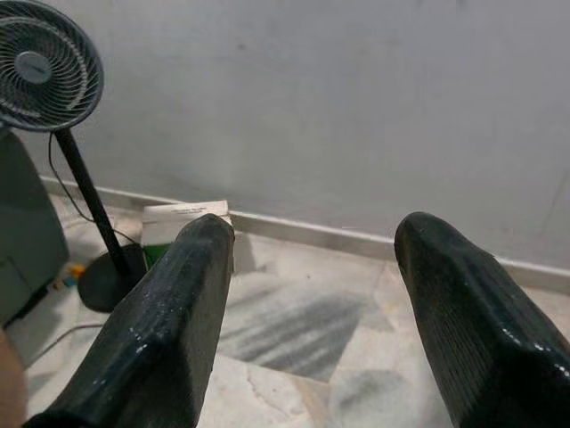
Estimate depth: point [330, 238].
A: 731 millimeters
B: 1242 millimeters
B
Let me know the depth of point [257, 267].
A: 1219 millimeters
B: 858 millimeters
A
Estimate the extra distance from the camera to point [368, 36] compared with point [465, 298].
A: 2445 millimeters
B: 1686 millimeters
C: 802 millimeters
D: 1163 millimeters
C
